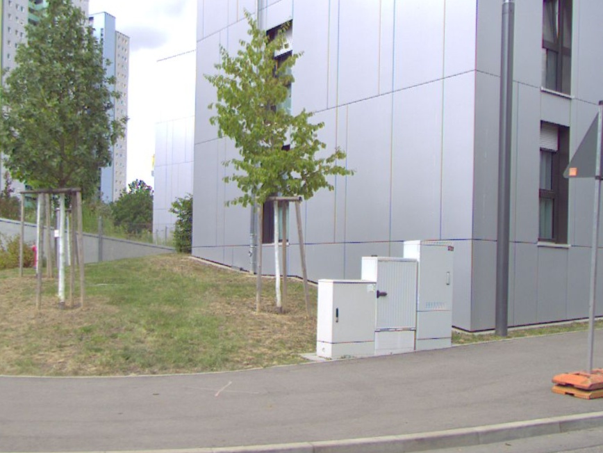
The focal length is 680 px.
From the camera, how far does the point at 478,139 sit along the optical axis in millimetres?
12536

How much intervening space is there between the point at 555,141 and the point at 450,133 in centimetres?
298

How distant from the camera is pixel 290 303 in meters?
12.3

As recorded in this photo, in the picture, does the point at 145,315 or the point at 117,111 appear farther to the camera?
the point at 117,111

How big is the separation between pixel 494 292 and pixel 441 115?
10.4 feet

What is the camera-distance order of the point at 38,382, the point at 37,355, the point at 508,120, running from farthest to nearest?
1. the point at 508,120
2. the point at 37,355
3. the point at 38,382

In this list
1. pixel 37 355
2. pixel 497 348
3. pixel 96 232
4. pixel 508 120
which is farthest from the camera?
pixel 96 232

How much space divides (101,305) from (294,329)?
3.07 meters

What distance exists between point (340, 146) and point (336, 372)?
16.5 feet

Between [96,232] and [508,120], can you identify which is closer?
[508,120]

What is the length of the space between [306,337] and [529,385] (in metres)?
3.63

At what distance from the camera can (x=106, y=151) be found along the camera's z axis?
1109 centimetres

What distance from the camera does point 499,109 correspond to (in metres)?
11.9

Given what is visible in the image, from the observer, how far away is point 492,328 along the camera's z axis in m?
11.7

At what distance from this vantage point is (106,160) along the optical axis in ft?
36.7

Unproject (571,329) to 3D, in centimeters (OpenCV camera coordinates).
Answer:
(448, 168, 1200)

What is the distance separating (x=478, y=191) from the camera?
12397 mm

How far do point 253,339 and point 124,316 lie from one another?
207cm

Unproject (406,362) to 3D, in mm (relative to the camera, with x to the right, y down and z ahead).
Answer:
(1309, 1671, 8838)

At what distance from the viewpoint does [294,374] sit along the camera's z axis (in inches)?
306

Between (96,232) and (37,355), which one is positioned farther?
(96,232)

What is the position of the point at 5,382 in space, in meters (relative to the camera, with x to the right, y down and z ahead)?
(-3.04, 1.53, 6.66)

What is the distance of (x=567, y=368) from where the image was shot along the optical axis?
767 centimetres
